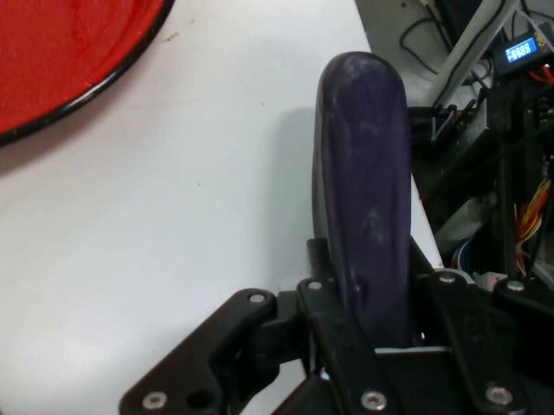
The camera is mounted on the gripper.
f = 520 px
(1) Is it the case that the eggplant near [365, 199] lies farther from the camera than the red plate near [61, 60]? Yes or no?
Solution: No
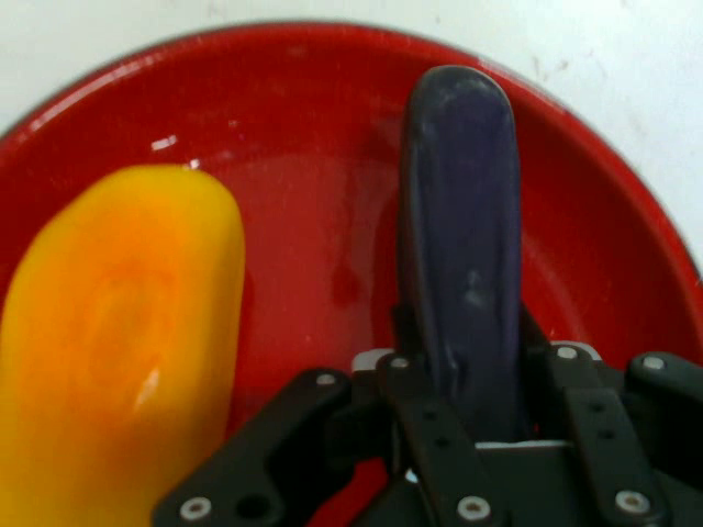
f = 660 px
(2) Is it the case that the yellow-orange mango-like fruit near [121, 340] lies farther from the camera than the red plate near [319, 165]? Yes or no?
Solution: No
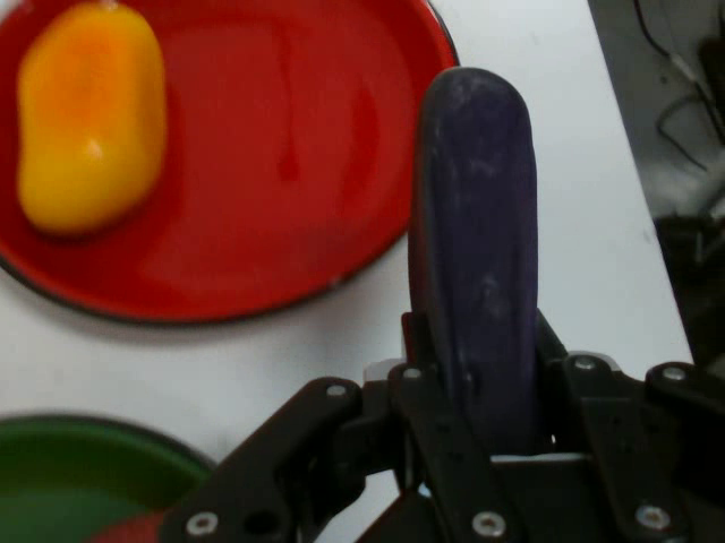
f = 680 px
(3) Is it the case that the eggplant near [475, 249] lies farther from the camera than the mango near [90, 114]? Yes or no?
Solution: No
